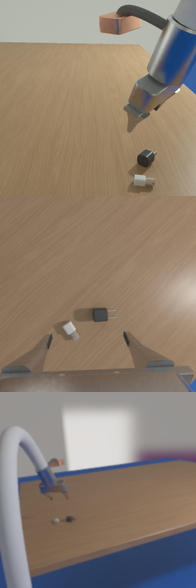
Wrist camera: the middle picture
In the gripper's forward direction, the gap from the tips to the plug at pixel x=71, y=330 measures 8 centimeters.
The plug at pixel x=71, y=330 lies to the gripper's left.
